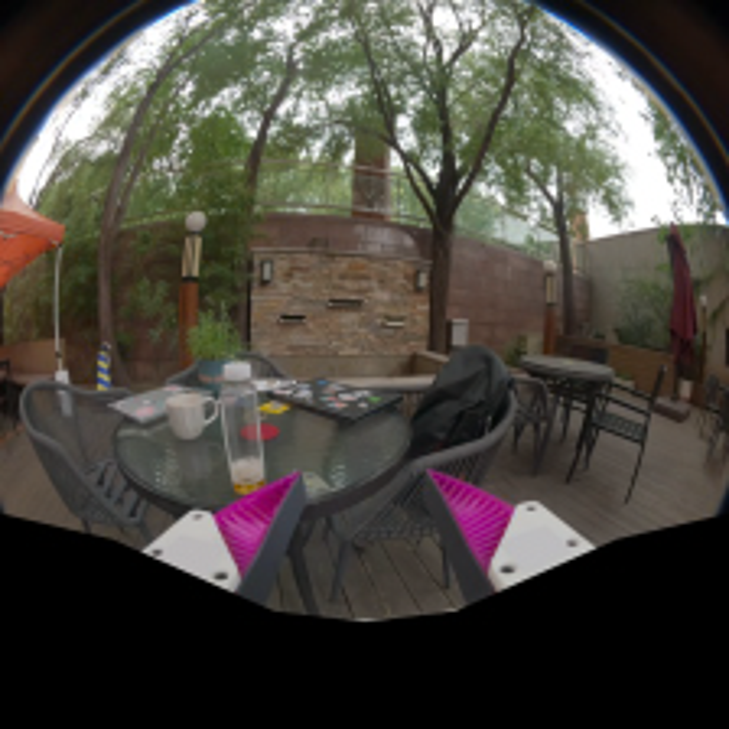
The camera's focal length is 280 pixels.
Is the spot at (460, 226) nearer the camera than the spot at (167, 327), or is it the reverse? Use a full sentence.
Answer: Of the spot at (460, 226) and the spot at (167, 327), the shallower in depth is the spot at (167, 327).
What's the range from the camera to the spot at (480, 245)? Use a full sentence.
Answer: The estimated depth of the spot at (480, 245) from the camera is 4.25 m.
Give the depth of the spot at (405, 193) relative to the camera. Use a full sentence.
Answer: In camera coordinates, the spot at (405, 193) has a depth of 3.71 m.
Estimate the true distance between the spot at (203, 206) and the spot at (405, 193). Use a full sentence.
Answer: A straight line from the spot at (203, 206) to the spot at (405, 193) would be 2.84 m long.
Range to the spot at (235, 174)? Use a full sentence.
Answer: The z-distance from the camera to the spot at (235, 174) is 2.43 m.
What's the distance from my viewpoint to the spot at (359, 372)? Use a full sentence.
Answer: The z-distance from the camera to the spot at (359, 372) is 3.88 m.
